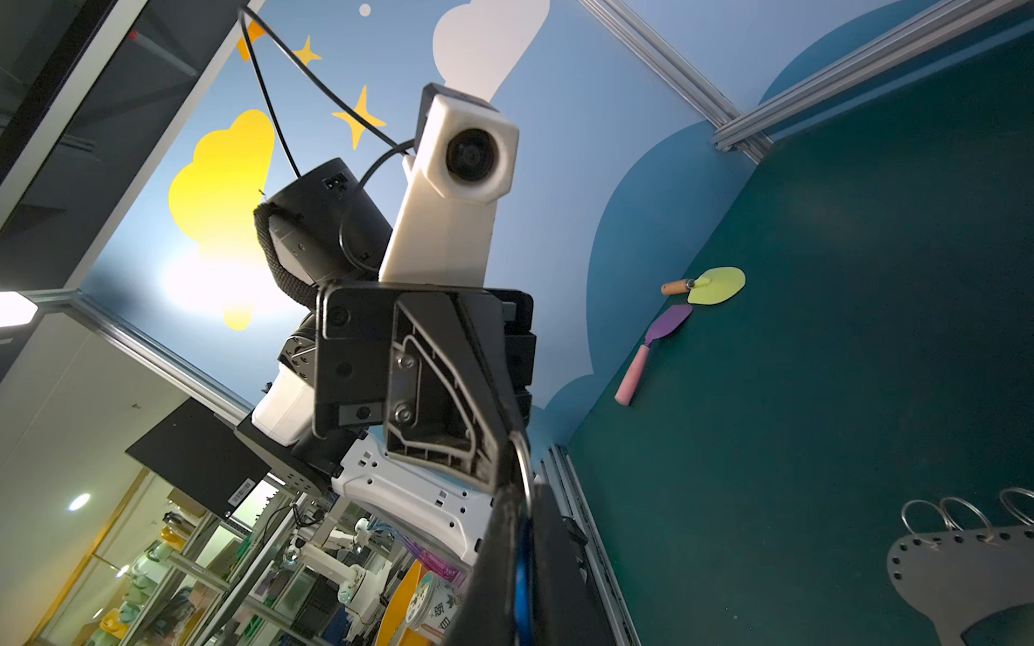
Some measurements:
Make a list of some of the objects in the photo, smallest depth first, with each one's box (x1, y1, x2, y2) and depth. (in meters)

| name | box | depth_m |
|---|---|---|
| purple trowel | [614, 304, 693, 406] | 0.645 |
| black monitor | [126, 398, 269, 518] | 0.759 |

